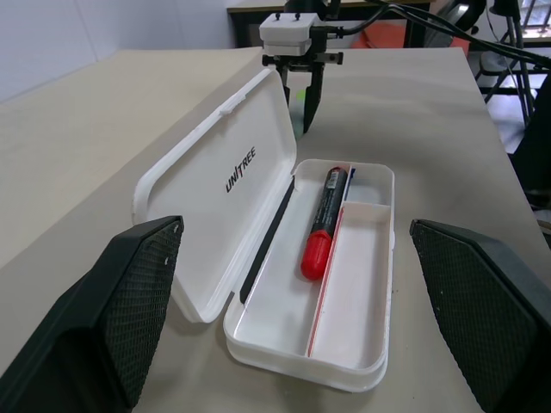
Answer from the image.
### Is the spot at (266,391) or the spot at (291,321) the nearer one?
spot at (266,391)

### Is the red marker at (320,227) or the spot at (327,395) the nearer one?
spot at (327,395)

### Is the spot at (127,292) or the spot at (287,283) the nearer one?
spot at (127,292)

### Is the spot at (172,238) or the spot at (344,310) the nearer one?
spot at (172,238)

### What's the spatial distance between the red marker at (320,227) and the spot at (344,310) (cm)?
6.0

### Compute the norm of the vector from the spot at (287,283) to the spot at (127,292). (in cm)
14.9

